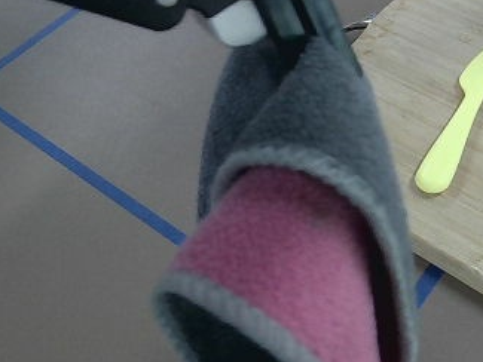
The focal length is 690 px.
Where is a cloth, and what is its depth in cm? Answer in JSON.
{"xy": [250, 316], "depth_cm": 11.3}
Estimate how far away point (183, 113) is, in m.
0.538
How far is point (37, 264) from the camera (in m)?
0.463
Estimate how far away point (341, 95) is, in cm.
15.7
